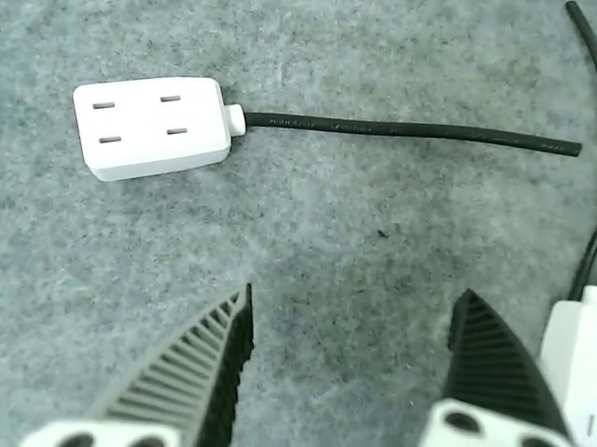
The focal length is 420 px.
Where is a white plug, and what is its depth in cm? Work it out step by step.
Pixel: (144, 128)
Opposite edges: (80, 135), (243, 112)
Span in the image = √((243 − 80)² + (135 − 112)²) = 165 px
True span ≈ 5.6 cm
Distance = focal length × true span ÷ span in the image = 420 × 5.6 ÷ 165 = 14.3 cm
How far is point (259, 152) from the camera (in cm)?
16.7
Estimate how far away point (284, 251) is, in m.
0.161
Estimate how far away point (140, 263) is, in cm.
15.7
